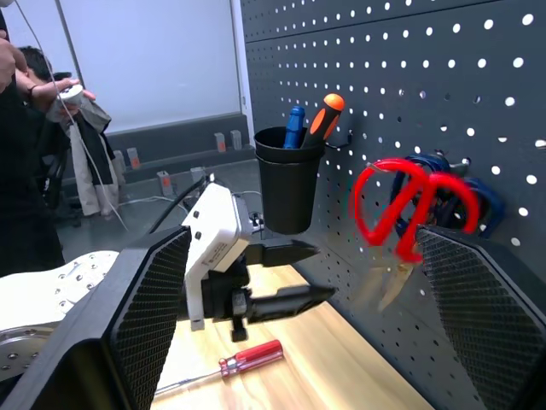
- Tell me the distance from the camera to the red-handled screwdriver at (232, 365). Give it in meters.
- About 0.421 m
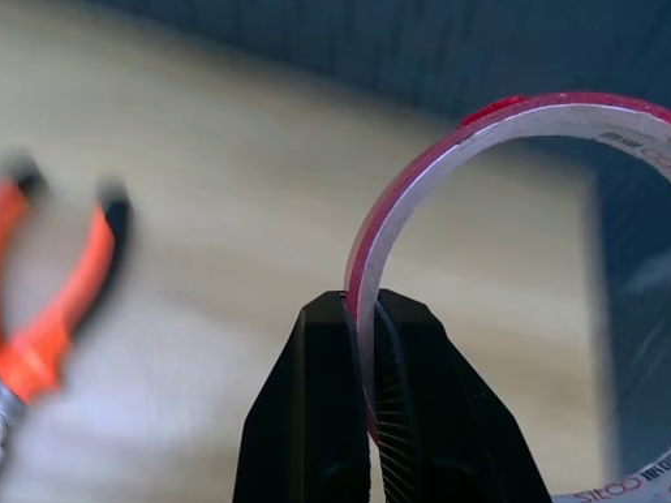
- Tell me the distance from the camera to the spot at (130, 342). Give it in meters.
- About 0.209 m
